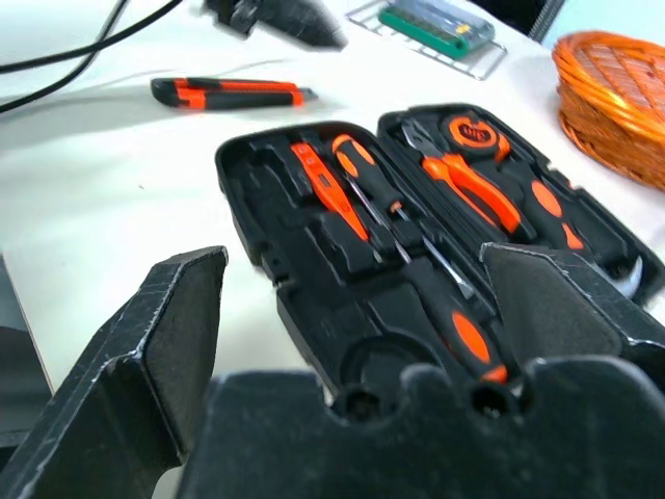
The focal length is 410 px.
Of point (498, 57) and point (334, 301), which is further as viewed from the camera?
point (498, 57)

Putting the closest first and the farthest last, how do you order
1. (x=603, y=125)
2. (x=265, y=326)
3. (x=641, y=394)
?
(x=641, y=394)
(x=265, y=326)
(x=603, y=125)

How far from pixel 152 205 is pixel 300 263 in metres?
0.113

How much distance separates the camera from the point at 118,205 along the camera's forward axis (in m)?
0.274

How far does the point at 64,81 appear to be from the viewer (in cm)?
33.9

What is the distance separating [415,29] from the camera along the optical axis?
540mm

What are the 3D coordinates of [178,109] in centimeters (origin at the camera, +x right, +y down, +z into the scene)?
(-13.2, -12.2, 35.6)

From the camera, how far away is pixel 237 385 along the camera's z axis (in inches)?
2.41

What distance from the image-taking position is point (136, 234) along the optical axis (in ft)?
0.859

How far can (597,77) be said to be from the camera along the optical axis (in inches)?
19.73

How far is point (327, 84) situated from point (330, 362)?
13.06 inches

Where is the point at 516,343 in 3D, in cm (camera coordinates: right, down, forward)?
(4.2, 2.1, 9.2)

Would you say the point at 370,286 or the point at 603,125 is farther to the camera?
the point at 603,125

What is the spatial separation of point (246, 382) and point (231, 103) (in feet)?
1.132

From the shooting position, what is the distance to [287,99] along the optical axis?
390 mm

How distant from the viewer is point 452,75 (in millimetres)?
533

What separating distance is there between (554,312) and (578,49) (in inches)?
21.50

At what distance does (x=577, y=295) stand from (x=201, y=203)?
0.860 ft

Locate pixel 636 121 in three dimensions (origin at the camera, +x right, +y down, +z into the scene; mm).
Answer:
(272, -113, 359)

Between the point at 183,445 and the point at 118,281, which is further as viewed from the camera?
the point at 118,281

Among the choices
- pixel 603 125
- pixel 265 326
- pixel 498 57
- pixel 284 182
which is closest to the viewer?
pixel 265 326

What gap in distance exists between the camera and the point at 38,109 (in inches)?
12.45

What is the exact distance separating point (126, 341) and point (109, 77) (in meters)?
0.383
